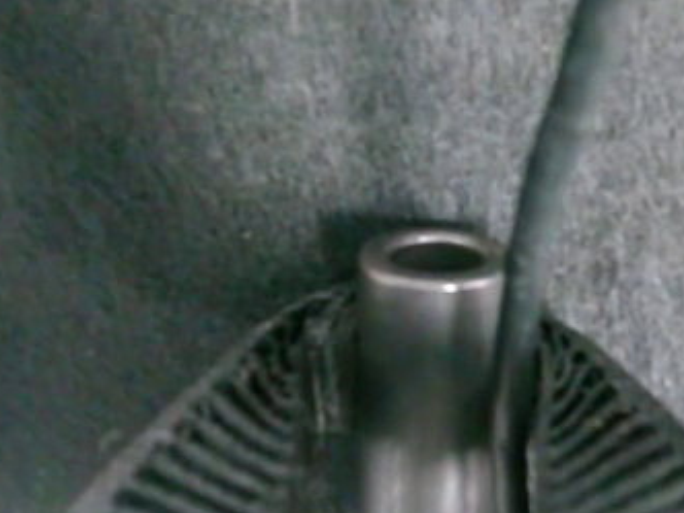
What is the Euclidean distance between the surface at (250,58) and the held sleeve at pixel (425,406)?
(a) 3.1 centimeters
(b) 5.0 centimeters
=> b
What is the Euclidean distance between the surface at (493,209) and the surface at (466,388)?
(a) 2.3 centimeters
(b) 3.5 centimeters
=> a
What is the Euclidean distance between the surface at (676,128) and the surface at (503,441)?
(a) 1.0 centimeters
(b) 2.7 centimeters
(c) 4.6 centimeters
(d) 1.6 centimeters
=> c
What is the Euclidean distance between the surface at (608,308) and the surface at (101,120)?
(a) 3.6 centimeters
(b) 7.3 centimeters
=> b
Along the viewing direction, how far away is the held sleeve at pixel (425,406)?
(a) 17.3 centimeters
(b) 11.5 centimeters
(c) 5.2 centimeters
(d) 7.7 centimeters
=> b
In this picture, how far from the camera is the surface at (493,209)?
(a) 12.1 centimeters
(b) 7.2 centimeters
=> a
Tell me the distance between the camera and the surface at (676,128).
(a) 11.5 centimeters
(b) 18.7 centimeters
=> a
depth from camera for the surface at (608,308)
(a) 51.3 centimeters
(b) 25.3 centimeters
(c) 104.1 centimeters
(d) 12.5 centimeters
=> d
